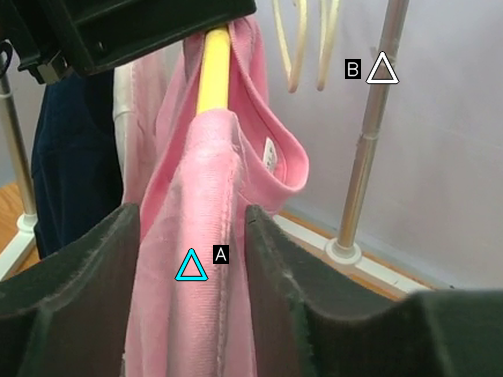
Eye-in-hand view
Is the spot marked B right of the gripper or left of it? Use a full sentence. Measured against the claw, the spot marked B lies right.
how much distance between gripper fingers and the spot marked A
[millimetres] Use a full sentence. The separation between the fingertips and the spot marked A measures 25 mm.
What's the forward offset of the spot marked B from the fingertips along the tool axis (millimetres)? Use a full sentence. Projected onto the approach axis, the distance from the fingertips to the spot marked B comes to 316 mm.
